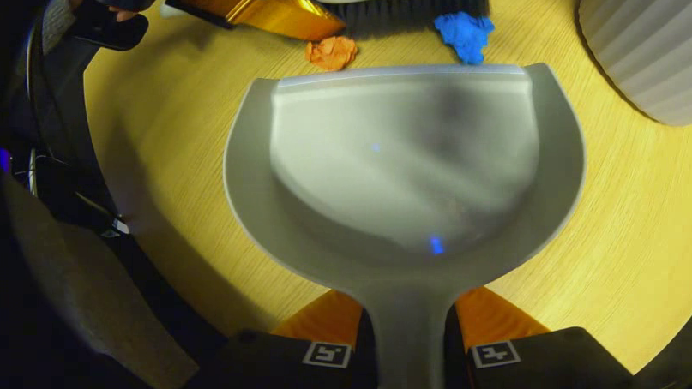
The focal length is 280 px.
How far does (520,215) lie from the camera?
13.8 centimetres

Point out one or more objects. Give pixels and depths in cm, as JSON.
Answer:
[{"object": "glossy grey dustpan", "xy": [408, 168], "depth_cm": 16.9}]

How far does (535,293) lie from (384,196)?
145mm

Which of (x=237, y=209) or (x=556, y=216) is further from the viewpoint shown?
(x=237, y=209)

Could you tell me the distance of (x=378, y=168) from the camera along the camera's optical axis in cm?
17.4

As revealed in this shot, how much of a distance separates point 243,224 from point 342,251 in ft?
0.201

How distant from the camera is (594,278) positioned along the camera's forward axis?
0.143 metres

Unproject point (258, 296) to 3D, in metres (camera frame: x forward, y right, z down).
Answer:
(0.228, -0.084, 0.107)

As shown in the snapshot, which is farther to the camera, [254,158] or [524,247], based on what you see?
[254,158]

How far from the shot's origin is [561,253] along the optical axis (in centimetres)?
15.6

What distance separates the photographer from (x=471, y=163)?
0.516 ft

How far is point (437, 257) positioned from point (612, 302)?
18.3 cm

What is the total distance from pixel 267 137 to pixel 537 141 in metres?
0.185

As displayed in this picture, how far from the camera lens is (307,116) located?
185mm

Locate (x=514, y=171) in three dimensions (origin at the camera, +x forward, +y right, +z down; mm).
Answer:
(147, 105, -14)

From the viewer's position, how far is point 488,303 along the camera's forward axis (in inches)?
3.97

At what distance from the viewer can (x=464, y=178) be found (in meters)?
0.158
